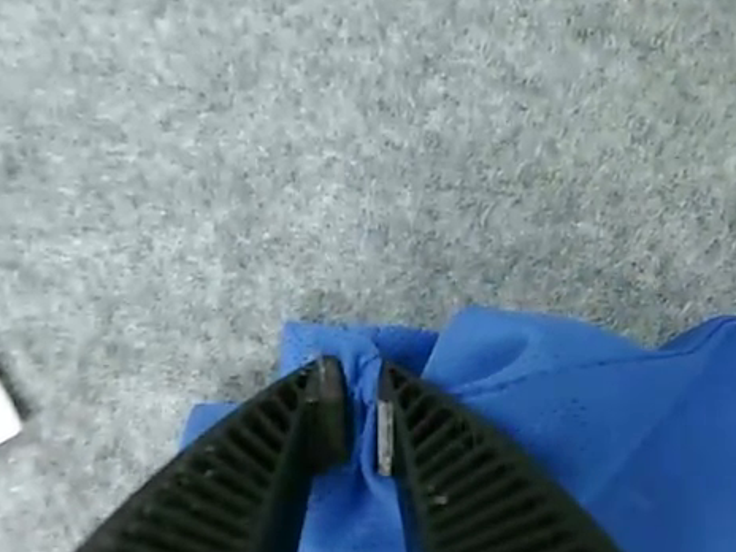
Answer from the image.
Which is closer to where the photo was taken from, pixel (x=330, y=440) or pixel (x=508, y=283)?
The closer one is pixel (x=330, y=440).
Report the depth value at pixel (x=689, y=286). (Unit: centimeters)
It's about 14.9cm away.
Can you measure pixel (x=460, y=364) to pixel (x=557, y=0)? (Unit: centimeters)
Around 7.8cm, point to point.
